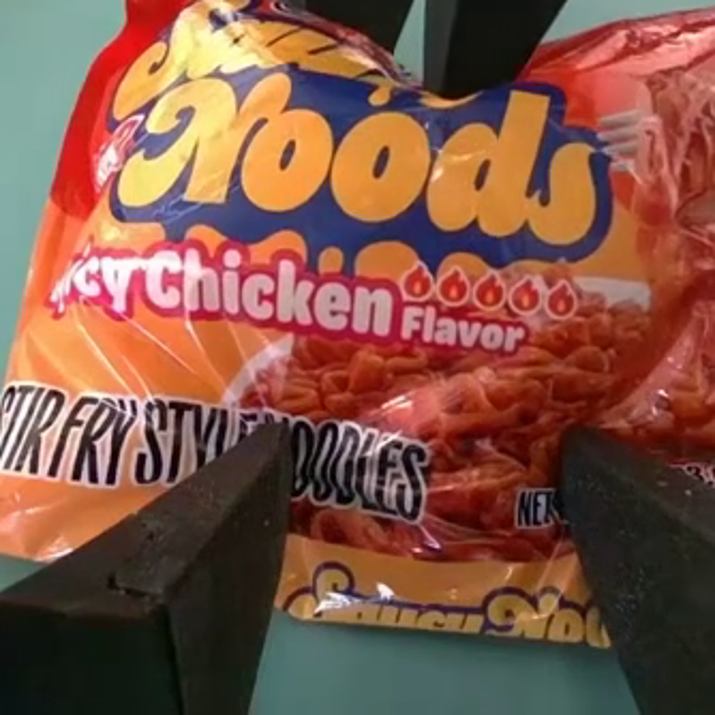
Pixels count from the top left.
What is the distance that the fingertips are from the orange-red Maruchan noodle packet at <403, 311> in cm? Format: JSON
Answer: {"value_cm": 2.5}
